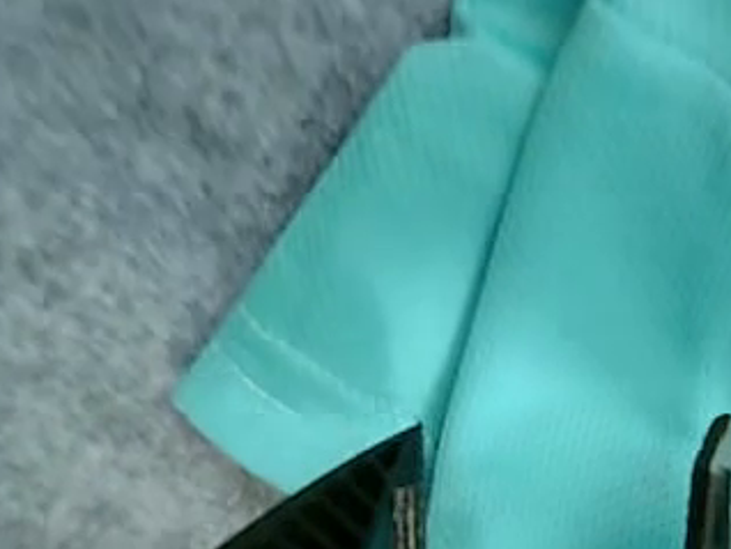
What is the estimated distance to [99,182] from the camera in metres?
0.126

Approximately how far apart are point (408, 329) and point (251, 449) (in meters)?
0.025

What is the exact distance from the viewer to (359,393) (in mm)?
130

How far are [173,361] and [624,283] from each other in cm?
5.7

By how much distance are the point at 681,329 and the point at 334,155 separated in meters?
0.047

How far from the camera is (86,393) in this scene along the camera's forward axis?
0.135m

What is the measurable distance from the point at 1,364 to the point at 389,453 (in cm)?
5.0

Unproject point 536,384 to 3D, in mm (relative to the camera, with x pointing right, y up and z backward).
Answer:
(21, -14, -128)

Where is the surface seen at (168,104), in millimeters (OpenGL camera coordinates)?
(-22, 19, -122)

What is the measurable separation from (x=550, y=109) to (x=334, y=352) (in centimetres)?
3.9

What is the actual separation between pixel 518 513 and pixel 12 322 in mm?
66

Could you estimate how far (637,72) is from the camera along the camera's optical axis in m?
0.119

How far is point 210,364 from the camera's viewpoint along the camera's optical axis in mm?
130

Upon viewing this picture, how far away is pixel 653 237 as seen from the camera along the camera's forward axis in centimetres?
12.3

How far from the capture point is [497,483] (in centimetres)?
12.9

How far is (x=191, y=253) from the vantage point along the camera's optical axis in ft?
0.420

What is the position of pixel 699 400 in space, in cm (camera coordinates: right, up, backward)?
(4.2, -1.6, -12.8)

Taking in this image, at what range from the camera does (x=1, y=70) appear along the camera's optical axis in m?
0.122
